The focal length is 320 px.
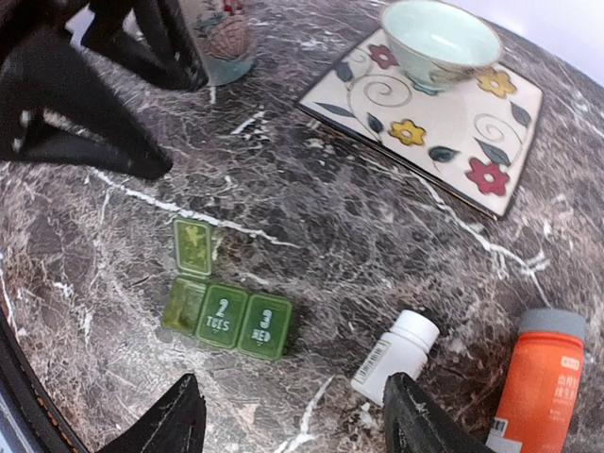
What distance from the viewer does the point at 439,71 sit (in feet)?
0.762

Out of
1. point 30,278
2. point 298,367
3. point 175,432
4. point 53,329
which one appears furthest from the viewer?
point 30,278

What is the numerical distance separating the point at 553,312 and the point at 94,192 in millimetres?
399

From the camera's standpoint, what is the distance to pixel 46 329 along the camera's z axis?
0.227 metres

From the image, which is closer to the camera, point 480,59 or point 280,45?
point 480,59

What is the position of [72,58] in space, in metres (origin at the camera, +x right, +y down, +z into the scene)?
(-0.069, -0.053, 0.075)

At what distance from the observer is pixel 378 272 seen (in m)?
0.226

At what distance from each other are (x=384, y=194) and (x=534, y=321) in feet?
0.490

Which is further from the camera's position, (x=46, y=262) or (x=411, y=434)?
(x=46, y=262)

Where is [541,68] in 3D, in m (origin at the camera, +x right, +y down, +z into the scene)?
(0.335, -0.215, 0.311)

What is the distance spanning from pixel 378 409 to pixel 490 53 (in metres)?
0.313

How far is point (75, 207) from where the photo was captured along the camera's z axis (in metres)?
0.280

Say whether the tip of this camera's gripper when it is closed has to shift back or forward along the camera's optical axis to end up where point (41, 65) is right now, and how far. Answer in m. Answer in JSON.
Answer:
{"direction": "back", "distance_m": 0.026}

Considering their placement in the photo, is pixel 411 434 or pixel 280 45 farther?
pixel 280 45

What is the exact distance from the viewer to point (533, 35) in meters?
0.350

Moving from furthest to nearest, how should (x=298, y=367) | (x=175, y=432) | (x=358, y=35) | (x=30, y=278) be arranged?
(x=358, y=35) > (x=30, y=278) > (x=298, y=367) > (x=175, y=432)

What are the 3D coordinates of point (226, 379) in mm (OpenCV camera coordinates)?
(-46, 105, 203)

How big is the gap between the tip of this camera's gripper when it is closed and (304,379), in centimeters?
11.7

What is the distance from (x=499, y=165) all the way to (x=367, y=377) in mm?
207

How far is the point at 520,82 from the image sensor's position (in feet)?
0.915

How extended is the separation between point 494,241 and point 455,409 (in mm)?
132

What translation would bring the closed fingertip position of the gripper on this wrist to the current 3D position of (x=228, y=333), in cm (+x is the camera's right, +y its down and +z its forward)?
(-4.1, 1.5, 10.0)

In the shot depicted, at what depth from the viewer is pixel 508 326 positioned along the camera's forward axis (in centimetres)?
19.7

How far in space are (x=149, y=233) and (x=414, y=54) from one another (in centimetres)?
26.9

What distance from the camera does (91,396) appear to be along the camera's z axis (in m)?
0.201

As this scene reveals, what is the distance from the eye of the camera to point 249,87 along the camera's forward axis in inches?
12.62

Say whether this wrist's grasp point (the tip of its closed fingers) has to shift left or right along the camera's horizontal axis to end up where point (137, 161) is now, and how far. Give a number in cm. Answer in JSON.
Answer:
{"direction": "left", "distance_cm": 6.4}
